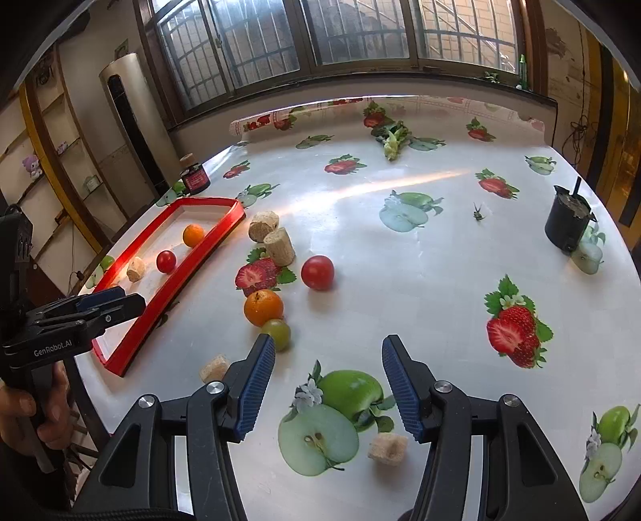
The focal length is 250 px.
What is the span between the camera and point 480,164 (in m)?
0.350

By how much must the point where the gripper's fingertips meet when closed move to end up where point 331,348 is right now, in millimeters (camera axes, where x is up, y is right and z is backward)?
(-23, 3, -68)

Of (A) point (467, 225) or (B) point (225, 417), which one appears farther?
(A) point (467, 225)

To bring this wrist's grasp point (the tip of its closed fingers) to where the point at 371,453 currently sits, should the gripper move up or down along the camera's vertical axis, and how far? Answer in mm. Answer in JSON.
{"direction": "down", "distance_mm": 73}

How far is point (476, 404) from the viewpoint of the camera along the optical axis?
0.068 metres

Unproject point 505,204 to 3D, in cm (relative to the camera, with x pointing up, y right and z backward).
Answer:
(10.0, 25.2, -27.1)

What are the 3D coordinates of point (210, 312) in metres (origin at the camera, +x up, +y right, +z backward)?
(-0.040, -0.127, -0.246)

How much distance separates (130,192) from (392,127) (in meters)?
2.242

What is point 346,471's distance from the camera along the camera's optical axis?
5.13 inches

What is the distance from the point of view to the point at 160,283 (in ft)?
0.972

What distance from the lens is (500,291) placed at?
0.635 feet

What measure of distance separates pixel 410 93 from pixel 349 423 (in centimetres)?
137.8

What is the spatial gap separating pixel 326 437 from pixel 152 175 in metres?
2.201

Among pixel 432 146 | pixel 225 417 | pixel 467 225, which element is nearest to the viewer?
pixel 225 417

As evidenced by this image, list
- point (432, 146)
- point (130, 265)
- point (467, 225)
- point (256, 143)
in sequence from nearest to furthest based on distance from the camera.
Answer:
1. point (467, 225)
2. point (130, 265)
3. point (432, 146)
4. point (256, 143)

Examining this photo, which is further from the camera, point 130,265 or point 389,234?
point 130,265

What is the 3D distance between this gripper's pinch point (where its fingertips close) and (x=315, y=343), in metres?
0.077

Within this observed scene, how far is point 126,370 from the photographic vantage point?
0.688 feet

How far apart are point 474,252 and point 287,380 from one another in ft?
0.737

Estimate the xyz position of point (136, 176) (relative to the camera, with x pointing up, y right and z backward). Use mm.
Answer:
(885, -1705, -1579)

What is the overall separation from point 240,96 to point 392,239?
5.959ft

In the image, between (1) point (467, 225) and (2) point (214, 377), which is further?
(1) point (467, 225)

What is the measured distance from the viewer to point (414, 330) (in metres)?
0.192

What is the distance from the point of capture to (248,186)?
433mm

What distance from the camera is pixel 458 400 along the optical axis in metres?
0.066

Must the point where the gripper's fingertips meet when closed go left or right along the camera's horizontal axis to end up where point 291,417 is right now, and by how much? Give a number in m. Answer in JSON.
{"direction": "left", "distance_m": 0.028}

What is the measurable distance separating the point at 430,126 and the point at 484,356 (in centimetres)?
54.4
